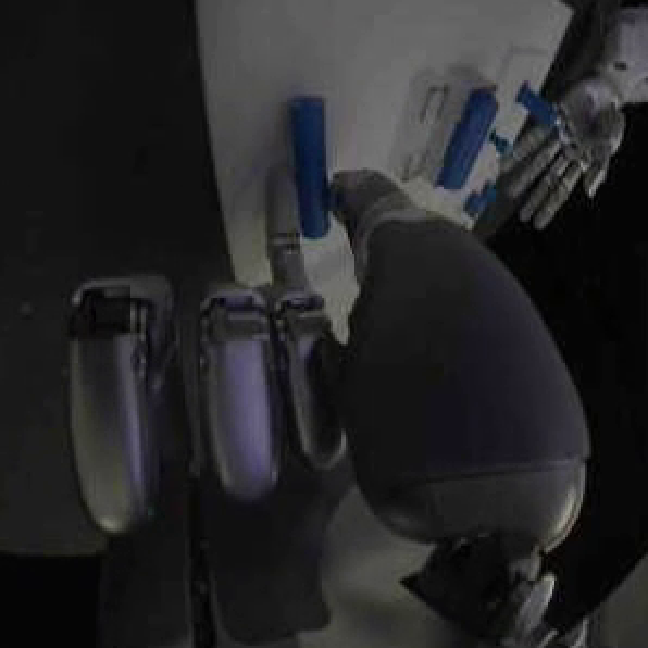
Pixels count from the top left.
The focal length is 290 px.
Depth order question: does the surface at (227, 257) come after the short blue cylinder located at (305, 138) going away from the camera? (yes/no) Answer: Yes
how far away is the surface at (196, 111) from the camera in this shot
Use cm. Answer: 9.3 cm
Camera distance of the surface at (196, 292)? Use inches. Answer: 6.4 in
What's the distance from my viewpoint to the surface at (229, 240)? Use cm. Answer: 13.7 cm
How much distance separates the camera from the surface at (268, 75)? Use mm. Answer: 94 mm
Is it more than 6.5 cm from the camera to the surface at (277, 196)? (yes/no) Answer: Yes
